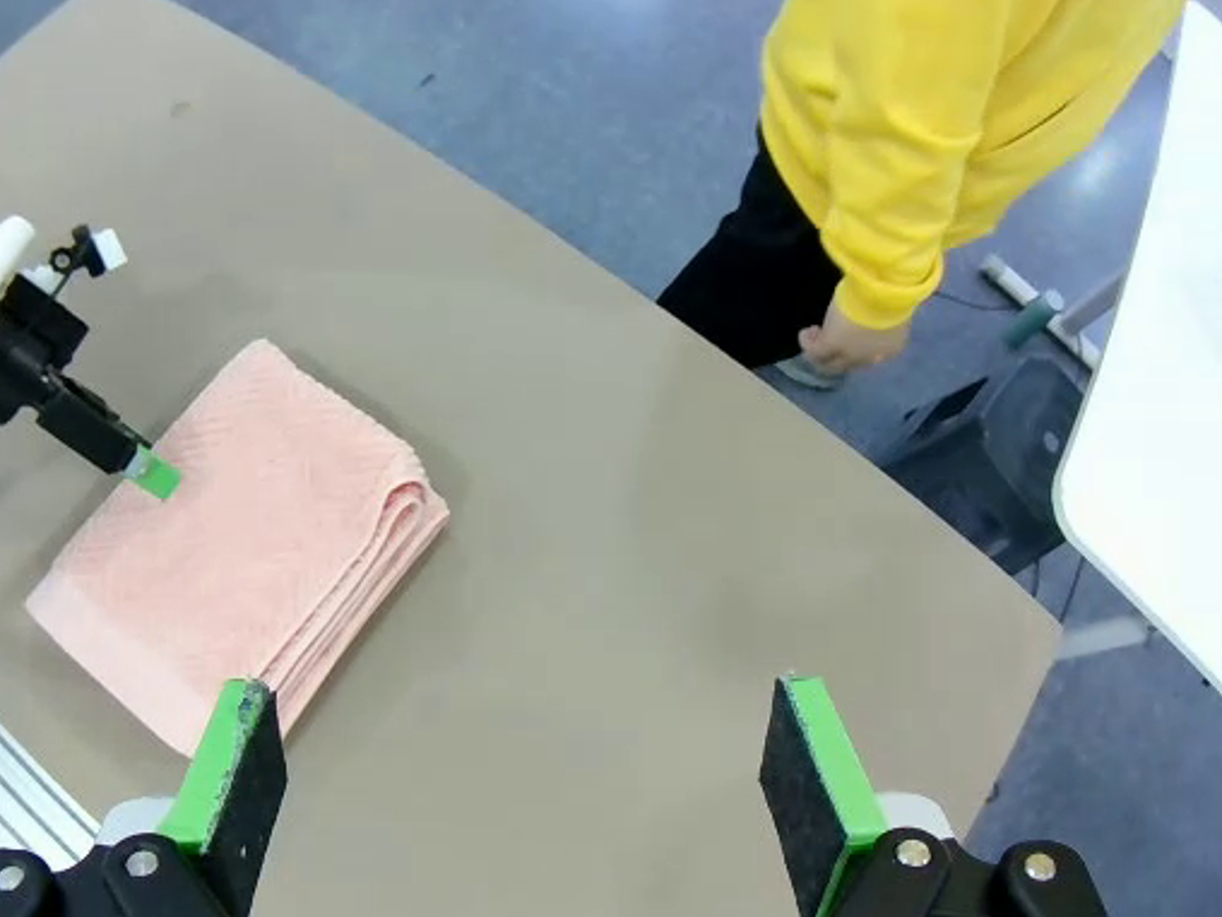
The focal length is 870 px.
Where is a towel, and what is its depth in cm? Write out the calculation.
Pixel: (251, 545)
Endpoints: (127, 706), (353, 406)
Size in pixels = sqrt((353 - 127)**2 + (706 - 406)**2) = 376 px
Actual size ~ 25.9 cm
Depth = focal length * actual size / size in pixels = 870 * 25.9 / 376 = 59.9 cm
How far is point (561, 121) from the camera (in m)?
1.836
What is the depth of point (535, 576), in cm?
64.3
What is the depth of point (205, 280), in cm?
70.0
